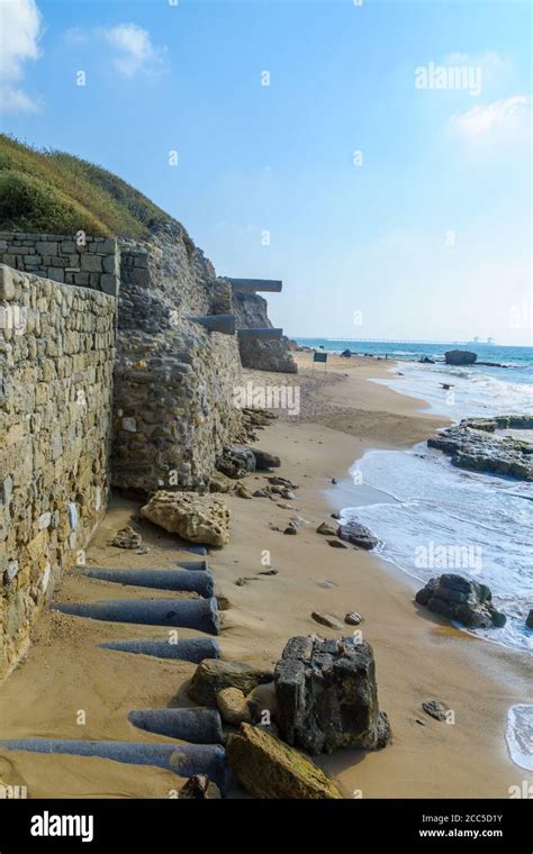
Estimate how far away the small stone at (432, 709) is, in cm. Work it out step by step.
Edges: (423, 702), (446, 719)
Real size ≈ 23.6 cm
Size in the image = √((446 - 423)² + (719 - 702)²) = 29 px
Focal length ≈ 590 px
Distance = focal length · real size / size in the image = 590 · 23.6 / 29 = 480.1 cm
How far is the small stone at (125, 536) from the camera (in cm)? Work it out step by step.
Edges: (110, 541), (143, 541)
Real size ≈ 36.6 cm
Size in the image = 143 - 110 = 33 px
Distance = focal length · real size / size in the image = 590 · 36.6 / 33 = 654.4 cm
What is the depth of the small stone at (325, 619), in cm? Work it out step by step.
Edges: (310, 615), (341, 626)
Real size ≈ 32.7 cm
Size in the image = √((341 - 310)² + (626 - 615)²) = 33 px
Distance = focal length · real size / size in the image = 590 · 32.7 / 33 = 584.6 cm
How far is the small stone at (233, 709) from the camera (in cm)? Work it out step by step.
Edges: (234, 687), (234, 726)
Real size ≈ 25.9 cm
Size in the image = 726 - 687 = 39 px
Distance = focal length · real size / size in the image = 590 · 25.9 / 39 = 391.8 cm
